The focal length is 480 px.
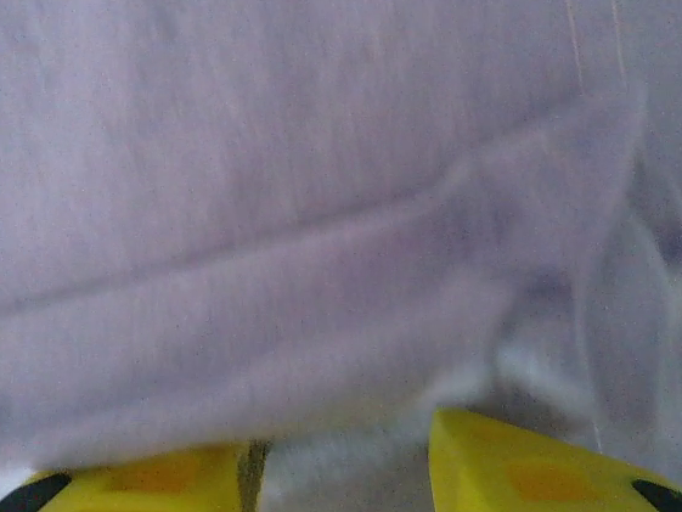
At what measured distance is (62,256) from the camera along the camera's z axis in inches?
4.15

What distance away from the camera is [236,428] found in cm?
7.9

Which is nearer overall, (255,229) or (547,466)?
(547,466)

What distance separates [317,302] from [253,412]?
0.02 meters

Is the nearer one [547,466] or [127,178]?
[547,466]

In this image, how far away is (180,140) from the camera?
0.10m

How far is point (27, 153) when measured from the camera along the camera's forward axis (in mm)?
103

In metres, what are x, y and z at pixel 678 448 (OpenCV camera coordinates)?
(0.065, 0.037, 0.091)

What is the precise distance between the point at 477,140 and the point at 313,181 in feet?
0.10

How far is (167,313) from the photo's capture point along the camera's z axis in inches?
3.96

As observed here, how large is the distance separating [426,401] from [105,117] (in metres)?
0.09

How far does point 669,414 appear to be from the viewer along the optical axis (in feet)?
0.29

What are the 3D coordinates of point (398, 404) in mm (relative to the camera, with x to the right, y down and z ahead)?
(11, 29, 93)

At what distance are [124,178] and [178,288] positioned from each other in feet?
0.08

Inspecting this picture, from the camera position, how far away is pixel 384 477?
0.10 m

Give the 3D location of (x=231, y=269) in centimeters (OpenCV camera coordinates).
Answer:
(-2.2, 0.3, 9.8)

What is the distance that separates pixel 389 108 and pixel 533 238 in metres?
0.04

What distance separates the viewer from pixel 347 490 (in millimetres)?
100

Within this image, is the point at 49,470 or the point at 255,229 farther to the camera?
the point at 255,229

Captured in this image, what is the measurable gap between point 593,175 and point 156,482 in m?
0.09

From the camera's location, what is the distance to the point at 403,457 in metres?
0.10
